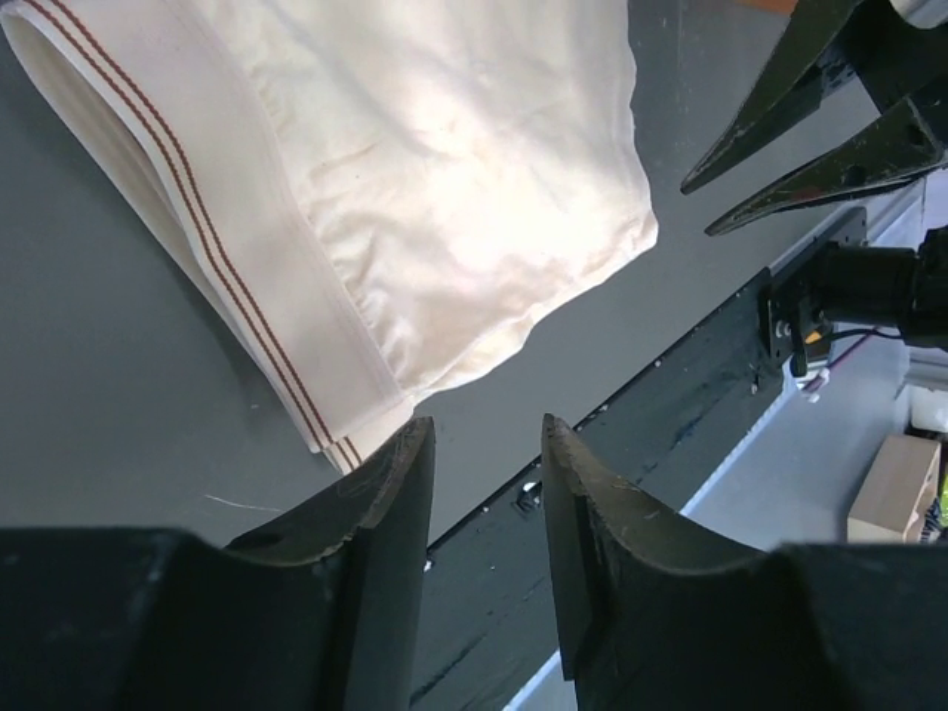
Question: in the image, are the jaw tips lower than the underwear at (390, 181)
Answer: yes

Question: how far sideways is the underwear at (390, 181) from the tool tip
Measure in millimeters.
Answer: left by 35

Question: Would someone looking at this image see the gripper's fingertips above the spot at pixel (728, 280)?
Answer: no

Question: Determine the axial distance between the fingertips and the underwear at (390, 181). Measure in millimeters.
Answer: 102

